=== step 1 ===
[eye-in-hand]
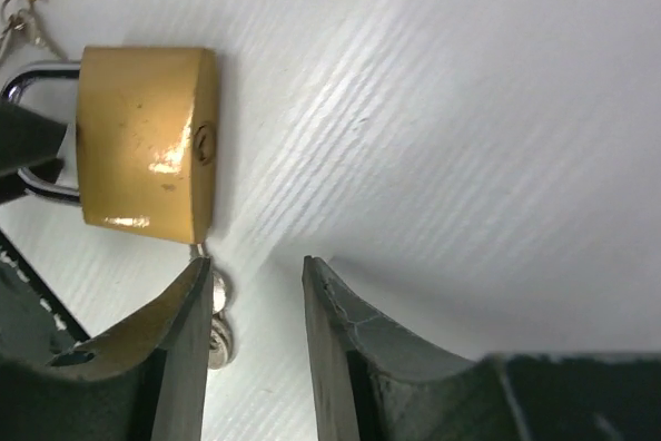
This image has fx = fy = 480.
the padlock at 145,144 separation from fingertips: 57 mm.
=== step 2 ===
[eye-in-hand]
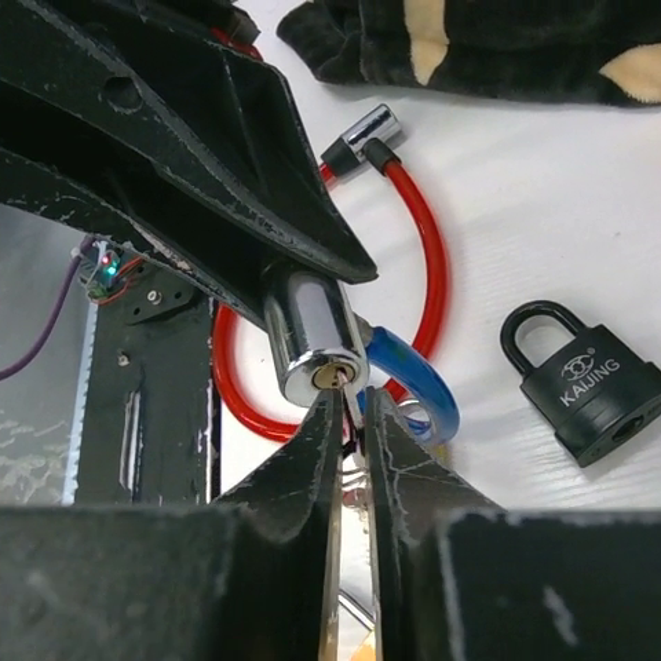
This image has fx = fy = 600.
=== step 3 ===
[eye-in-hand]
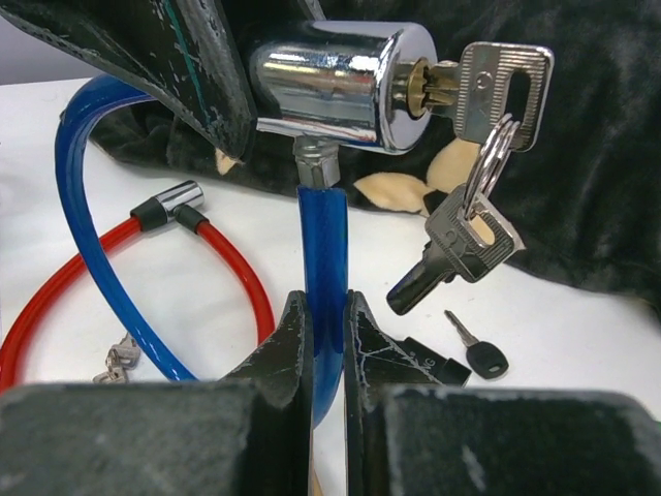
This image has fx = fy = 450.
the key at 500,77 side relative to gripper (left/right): Right.
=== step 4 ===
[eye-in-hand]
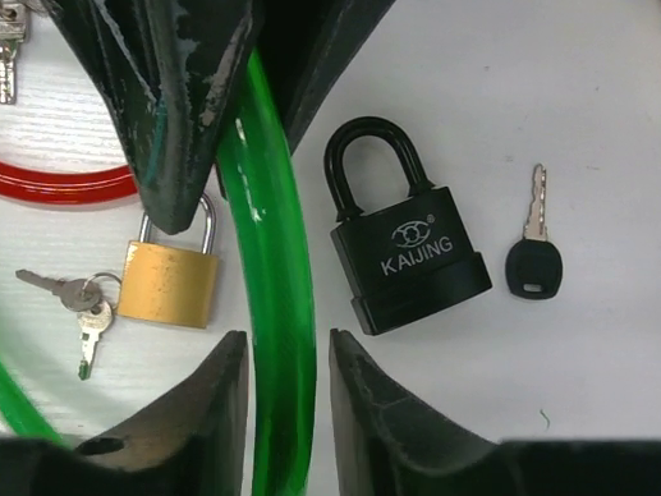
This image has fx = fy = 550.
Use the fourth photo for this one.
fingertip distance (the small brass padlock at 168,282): 90 mm.
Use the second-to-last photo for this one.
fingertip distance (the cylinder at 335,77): 79 mm.
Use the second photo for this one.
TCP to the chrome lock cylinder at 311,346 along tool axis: 10 mm.
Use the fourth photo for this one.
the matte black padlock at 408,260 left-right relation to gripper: Right.
